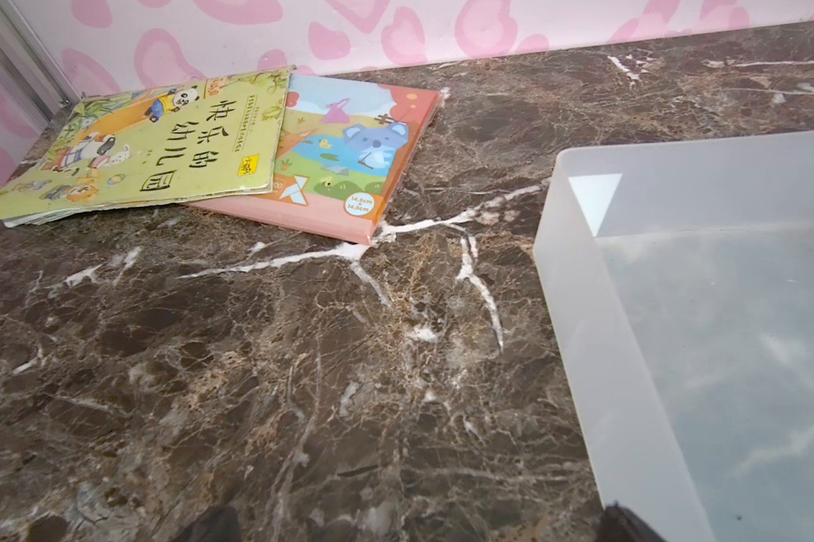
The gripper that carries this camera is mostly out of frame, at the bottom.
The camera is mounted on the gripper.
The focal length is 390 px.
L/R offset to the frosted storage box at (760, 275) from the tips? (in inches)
6.9 inches to the right or so.
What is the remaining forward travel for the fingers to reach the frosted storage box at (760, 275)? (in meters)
0.121 meters more.
